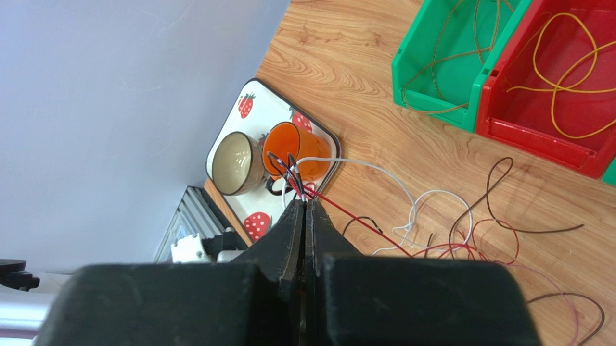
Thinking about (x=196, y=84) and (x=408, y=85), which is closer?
(x=408, y=85)

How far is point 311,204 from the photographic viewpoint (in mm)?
132

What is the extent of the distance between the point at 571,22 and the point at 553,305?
12.10 inches

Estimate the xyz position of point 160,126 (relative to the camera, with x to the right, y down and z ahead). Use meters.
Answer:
(-0.340, -0.109, 0.734)

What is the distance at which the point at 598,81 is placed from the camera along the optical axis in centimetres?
32.0

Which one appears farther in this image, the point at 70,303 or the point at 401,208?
the point at 401,208

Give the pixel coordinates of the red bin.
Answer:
[538,142]

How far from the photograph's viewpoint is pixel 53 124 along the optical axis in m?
0.604

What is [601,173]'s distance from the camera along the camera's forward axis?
0.930 ft

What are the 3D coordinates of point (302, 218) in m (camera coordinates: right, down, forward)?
(-0.001, 0.017, 0.115)

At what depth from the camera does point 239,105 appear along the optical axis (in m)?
0.746

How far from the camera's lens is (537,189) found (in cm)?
34.0

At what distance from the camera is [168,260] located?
859 millimetres

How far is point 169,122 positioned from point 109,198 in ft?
0.775

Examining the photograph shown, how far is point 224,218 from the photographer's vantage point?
29.21 inches

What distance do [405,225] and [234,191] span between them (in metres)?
0.325

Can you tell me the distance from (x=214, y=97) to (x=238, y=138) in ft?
0.712

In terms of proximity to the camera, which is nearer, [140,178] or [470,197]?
[470,197]
